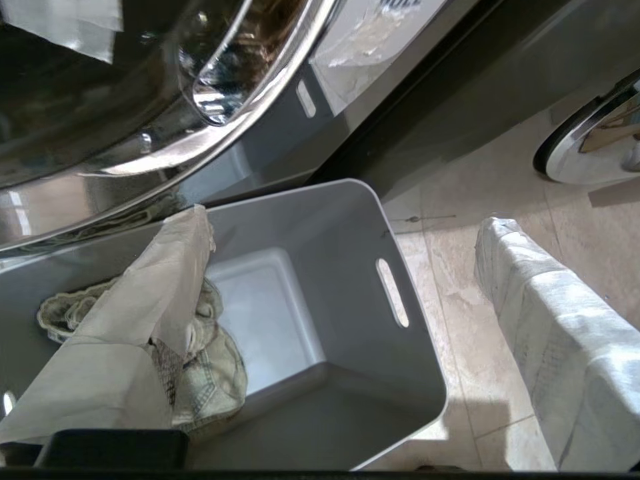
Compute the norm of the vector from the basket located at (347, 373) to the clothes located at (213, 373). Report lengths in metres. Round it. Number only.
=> 0.18
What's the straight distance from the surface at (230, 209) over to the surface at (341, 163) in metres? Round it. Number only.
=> 0.14
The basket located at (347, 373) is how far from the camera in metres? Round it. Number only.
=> 0.60
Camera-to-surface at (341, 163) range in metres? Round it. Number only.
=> 0.46
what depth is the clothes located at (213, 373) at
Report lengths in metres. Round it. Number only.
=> 0.56
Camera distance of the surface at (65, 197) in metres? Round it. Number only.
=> 0.24
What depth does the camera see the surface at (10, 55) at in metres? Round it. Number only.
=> 0.15
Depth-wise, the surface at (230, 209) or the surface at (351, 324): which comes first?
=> surface at (230, 209)
